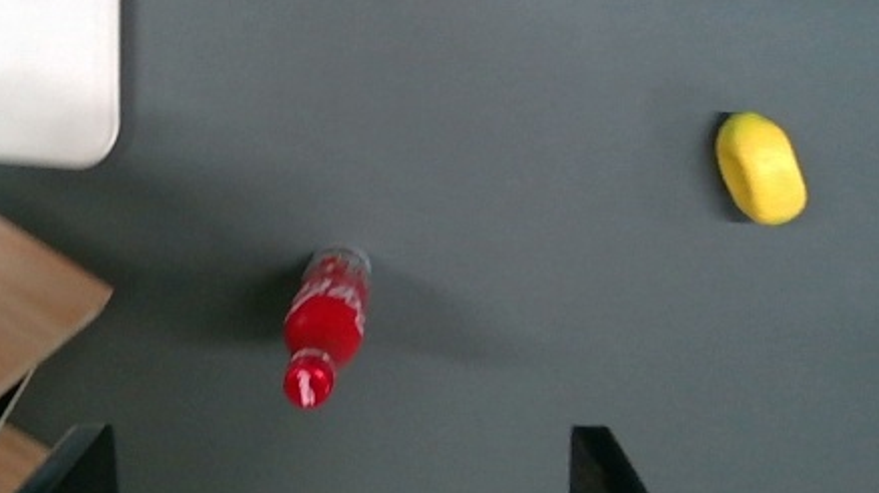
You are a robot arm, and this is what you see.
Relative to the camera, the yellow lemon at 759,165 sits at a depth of 54.9cm.
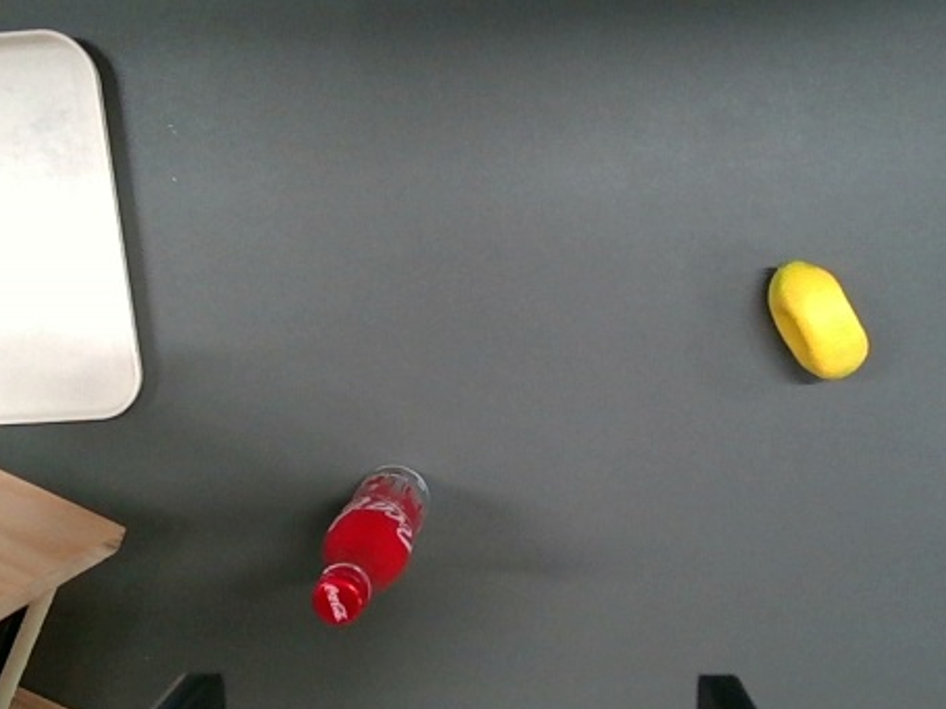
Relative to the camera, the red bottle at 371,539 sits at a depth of 47.2cm.
